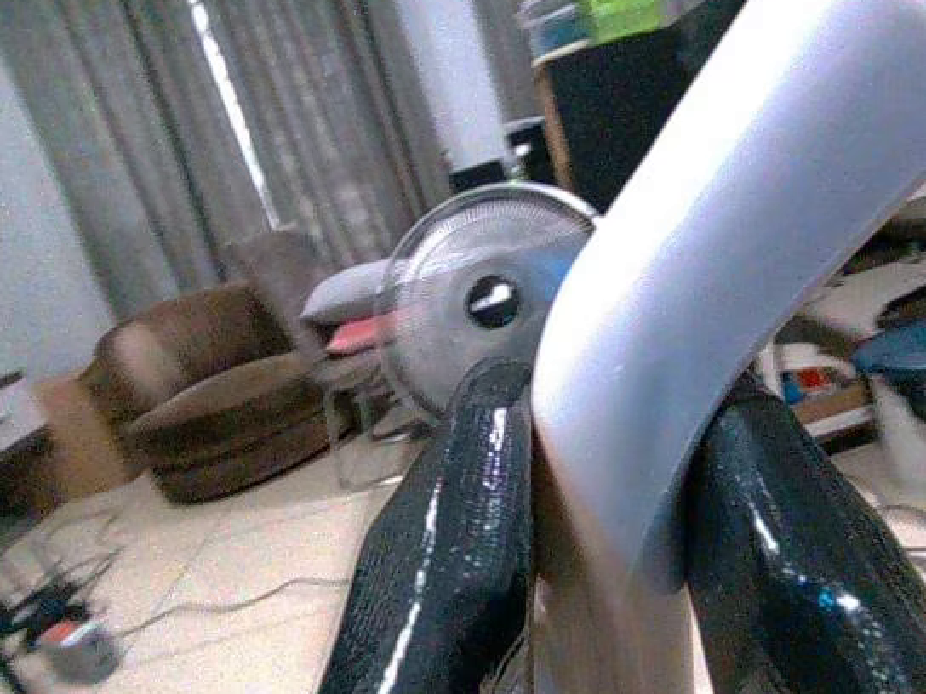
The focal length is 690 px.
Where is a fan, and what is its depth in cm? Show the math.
Position in the image: (474, 276)
Edge pixels: (416, 409), (519, 183)
Span in pixels = √((519 - 416)² + (409 - 183)²) = 248 px
Physical span ≈ 39.6 cm
Depth = focal length × physical span / span in pixels = 690 × 39.6 / 248 = 110.2 cm
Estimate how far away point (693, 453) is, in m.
0.073
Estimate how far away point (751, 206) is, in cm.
6.8
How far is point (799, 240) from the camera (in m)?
0.069
